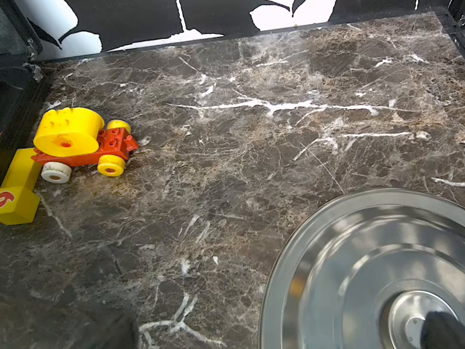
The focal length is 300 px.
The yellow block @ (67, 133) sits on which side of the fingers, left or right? left
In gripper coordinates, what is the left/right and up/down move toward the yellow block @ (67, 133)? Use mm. 220 mm to the left, 32 mm down
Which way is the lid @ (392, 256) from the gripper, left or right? right
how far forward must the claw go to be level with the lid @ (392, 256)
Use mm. 144 mm
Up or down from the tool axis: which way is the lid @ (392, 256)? down
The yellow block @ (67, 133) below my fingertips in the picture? no
